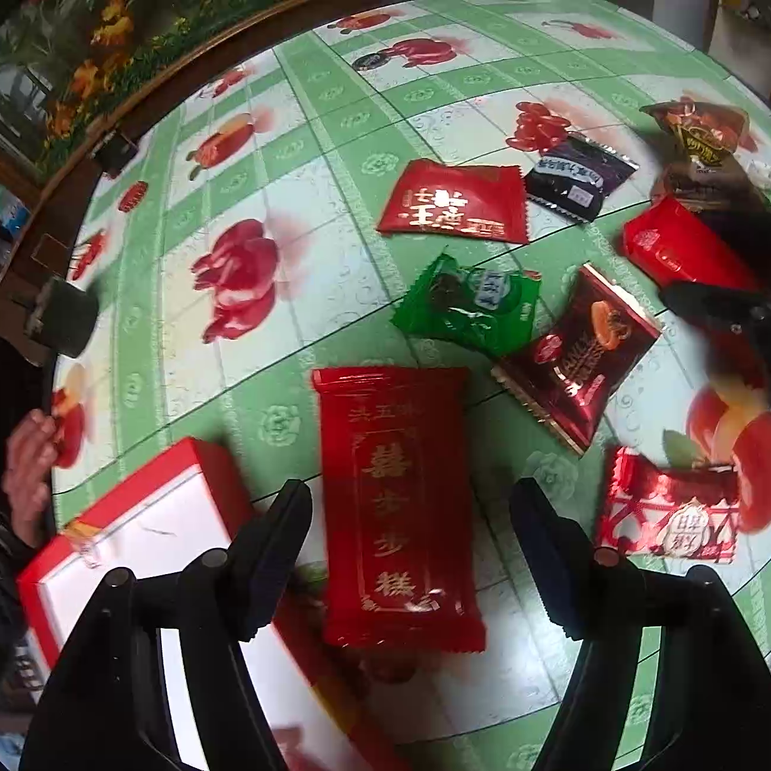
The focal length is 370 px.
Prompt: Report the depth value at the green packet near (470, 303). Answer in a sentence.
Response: The camera is 13.8 centimetres from the green packet near (470, 303).

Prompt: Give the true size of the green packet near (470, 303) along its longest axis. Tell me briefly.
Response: 5.2 centimetres or so.

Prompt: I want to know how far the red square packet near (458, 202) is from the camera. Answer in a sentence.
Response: It's roughly 15.4 centimetres from the lens.

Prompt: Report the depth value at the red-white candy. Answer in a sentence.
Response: The red-white candy sits about 10.2 centimetres away.

